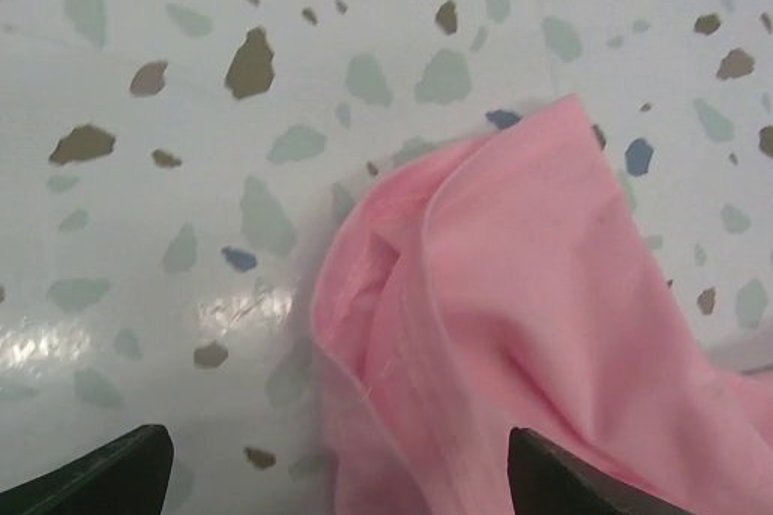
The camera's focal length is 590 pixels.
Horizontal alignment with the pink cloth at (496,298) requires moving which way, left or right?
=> right
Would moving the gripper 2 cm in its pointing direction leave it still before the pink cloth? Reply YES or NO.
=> YES.
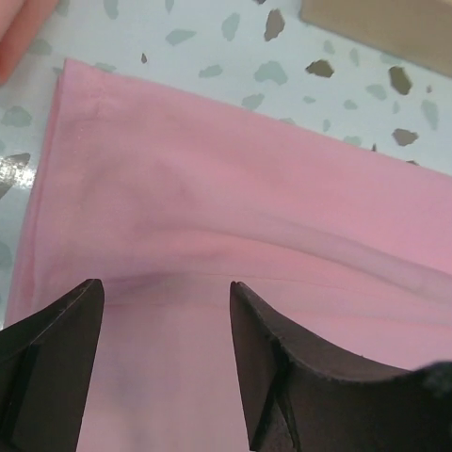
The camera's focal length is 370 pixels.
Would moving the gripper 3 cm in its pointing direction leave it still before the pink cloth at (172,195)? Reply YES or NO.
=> YES.
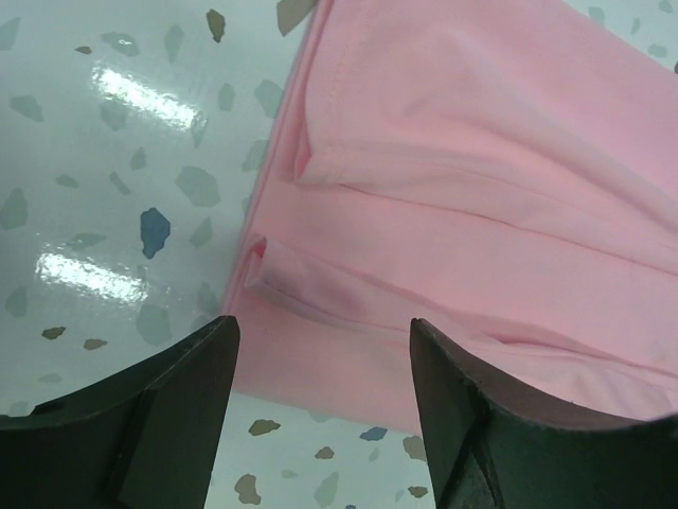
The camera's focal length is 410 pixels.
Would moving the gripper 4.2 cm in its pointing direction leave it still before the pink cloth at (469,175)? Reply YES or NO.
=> YES.
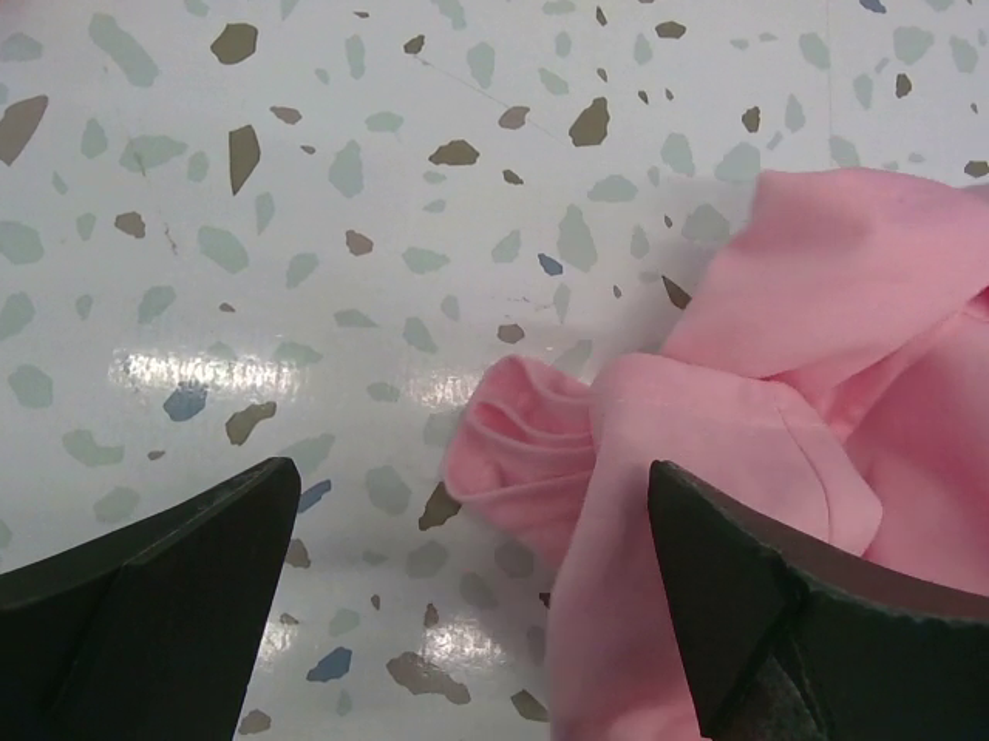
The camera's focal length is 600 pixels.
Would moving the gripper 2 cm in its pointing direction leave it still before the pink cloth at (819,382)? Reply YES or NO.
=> YES.
